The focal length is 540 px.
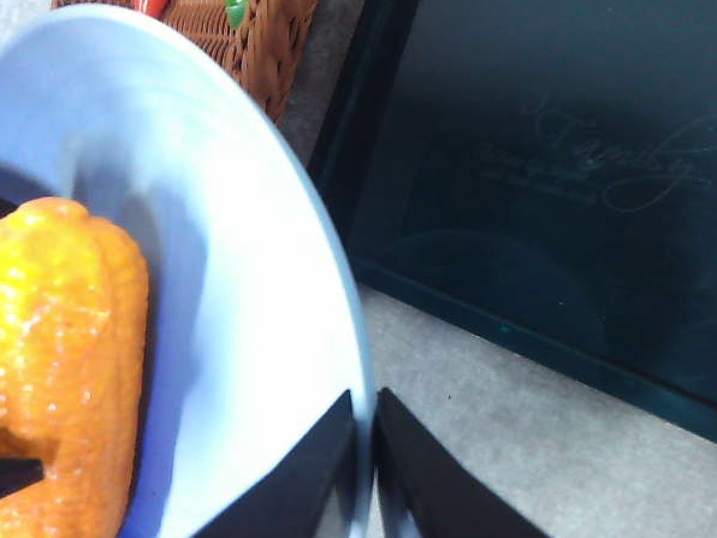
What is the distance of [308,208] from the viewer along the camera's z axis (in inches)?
3.94

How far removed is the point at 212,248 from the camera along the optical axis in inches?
5.97

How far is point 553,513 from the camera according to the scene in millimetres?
206

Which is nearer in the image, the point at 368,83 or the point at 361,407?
the point at 361,407

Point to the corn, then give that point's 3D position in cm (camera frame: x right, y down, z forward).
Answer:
(54, 347), at (-7.7, 2.0, 13.9)

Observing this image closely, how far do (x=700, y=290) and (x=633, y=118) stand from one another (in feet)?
0.229

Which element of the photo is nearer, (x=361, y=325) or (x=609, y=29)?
(x=361, y=325)

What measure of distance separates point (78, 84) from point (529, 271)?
6.78 inches

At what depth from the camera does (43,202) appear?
0.141 m

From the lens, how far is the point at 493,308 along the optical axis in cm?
22.8

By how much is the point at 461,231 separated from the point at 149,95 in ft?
0.464

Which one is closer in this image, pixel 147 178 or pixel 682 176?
pixel 147 178

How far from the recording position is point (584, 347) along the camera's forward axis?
0.678 feet

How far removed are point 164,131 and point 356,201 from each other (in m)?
0.134

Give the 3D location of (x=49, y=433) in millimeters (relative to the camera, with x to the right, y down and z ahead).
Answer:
(-81, 44, 144)

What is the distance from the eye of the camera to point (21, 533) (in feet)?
0.492

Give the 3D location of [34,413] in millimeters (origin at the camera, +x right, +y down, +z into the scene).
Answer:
(-84, 37, 142)

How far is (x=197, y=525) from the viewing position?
6.29 inches
